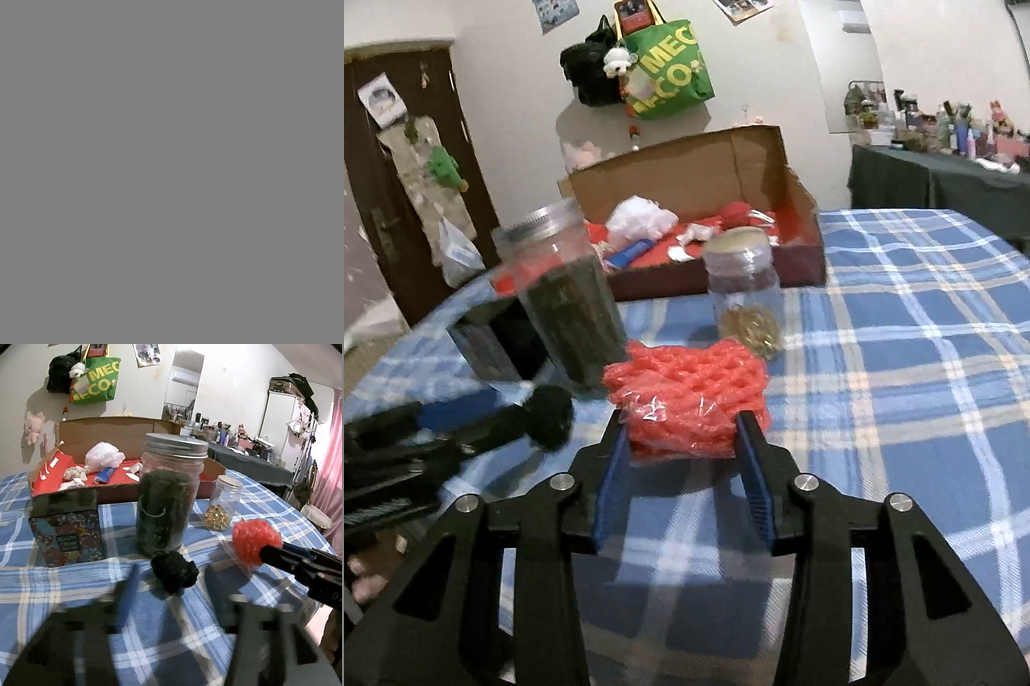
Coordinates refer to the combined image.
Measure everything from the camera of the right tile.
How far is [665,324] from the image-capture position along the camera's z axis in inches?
10.61

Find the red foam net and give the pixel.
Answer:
(687, 401)

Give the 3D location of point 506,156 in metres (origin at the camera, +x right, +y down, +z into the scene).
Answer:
(-0.951, -0.987, 1.326)

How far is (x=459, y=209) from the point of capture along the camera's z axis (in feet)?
4.06

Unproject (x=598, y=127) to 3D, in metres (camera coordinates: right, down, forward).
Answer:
(-0.393, -0.972, 1.194)

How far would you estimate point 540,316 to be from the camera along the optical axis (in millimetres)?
180

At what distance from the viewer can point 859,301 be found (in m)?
0.23

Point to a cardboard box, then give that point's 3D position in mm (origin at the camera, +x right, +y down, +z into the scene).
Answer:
[708, 168], at (34, -267, 450)

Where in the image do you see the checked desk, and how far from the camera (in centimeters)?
[945, 338], 17.2 centimeters

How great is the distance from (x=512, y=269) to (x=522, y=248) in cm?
1.9

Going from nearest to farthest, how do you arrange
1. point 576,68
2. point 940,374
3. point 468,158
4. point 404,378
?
point 940,374, point 404,378, point 576,68, point 468,158

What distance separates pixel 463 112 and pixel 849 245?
203.9 cm

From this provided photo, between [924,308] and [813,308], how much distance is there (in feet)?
0.31

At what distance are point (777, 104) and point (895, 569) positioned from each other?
1438 mm

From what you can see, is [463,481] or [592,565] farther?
[463,481]

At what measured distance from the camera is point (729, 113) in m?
1.09

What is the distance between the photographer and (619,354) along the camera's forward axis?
8.32 inches

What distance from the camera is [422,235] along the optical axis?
1.07 metres

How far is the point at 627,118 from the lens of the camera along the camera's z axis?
3.794ft

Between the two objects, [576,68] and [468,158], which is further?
[468,158]
